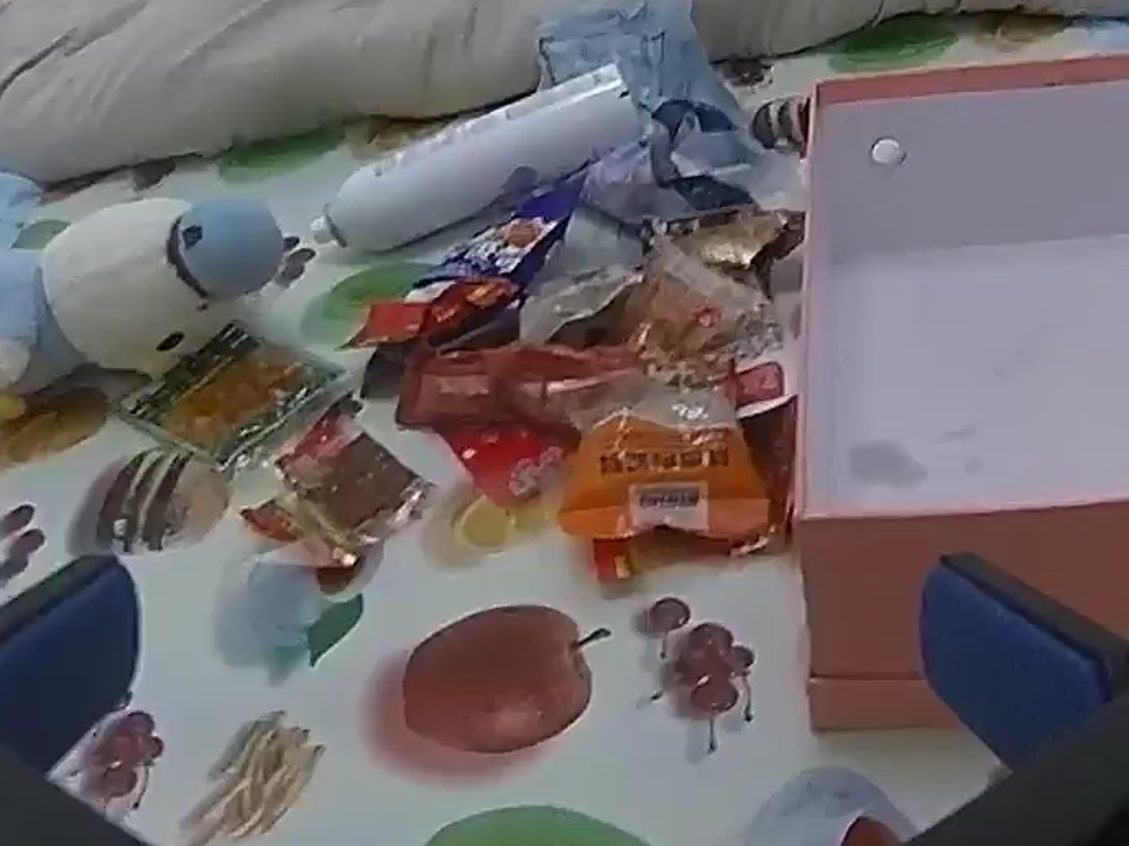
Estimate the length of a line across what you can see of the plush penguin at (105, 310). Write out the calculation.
Physical size ≈ 9.9 cm
Edge pixels: (72, 224), (129, 371)
Apparent size = √((129 - 72)² + (371 - 224)²) = 158 px
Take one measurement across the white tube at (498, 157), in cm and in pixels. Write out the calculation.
Physical size ≈ 23.1 cm
Edge pixels: (314, 229), (635, 105)
Apparent size = √((635 - 314)² + (229 - 105)²) = 344 px
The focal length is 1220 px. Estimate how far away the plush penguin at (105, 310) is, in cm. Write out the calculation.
Distance from the camera = focal length × physical size / apparent size = 1220 × 9.9 / 158 = 76.4 cm
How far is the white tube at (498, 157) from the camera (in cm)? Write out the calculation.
Distance from the camera = focal length × physical size / apparent size = 1220 × 23.1 / 344 = 81.9 cm
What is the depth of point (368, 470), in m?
0.647
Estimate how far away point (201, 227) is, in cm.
70.8
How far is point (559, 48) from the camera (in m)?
0.904
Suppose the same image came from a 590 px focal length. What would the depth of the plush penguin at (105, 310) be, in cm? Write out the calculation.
Distance from the camera = focal length × physical size / apparent size = 590 × 9.9 / 158 = 37.0 cm
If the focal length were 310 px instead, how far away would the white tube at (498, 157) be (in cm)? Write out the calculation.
Distance from the camera = focal length × physical size / apparent size = 310 × 23.1 / 344 = 20.8 cm
